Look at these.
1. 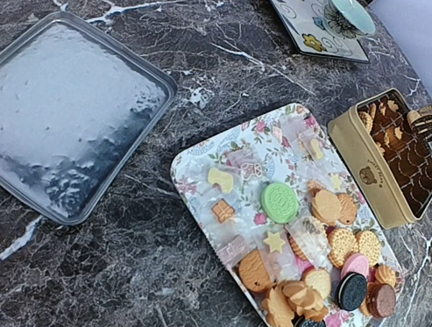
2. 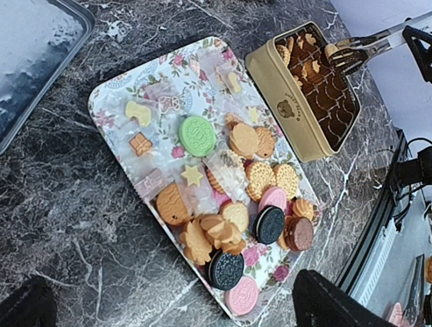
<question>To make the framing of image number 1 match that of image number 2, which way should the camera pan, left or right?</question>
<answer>Right.</answer>
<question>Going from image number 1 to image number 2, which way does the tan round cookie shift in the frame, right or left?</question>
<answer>Left.</answer>
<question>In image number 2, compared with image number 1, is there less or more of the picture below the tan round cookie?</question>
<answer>More.</answer>
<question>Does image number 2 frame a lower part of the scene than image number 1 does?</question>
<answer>Yes.</answer>
